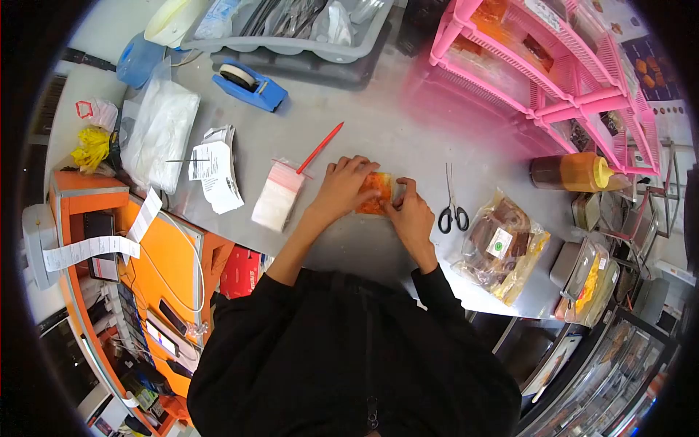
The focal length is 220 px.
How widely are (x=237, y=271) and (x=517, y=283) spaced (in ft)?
3.63

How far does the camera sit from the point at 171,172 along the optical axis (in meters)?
0.37

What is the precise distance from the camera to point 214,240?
1.635 feet

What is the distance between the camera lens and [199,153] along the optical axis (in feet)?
1.26

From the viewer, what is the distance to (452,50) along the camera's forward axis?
0.39m

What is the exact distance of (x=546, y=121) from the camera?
1.195ft

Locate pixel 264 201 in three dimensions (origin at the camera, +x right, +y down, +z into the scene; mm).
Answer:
(-202, -37, 424)

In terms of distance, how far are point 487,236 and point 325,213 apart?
13.50 inches

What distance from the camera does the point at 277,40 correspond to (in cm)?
31.1

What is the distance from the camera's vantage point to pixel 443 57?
1.133 ft

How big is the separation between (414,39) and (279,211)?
1.776 ft

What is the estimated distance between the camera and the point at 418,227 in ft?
1.20

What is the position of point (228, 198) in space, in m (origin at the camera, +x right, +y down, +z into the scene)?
(-0.289, -0.045, 0.416)

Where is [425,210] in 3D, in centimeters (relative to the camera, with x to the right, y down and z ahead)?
(10.9, -1.6, 38.2)

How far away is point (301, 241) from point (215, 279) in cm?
42.4

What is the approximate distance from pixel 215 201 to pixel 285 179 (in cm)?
18.2

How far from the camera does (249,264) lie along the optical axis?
3.012ft

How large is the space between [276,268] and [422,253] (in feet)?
0.79
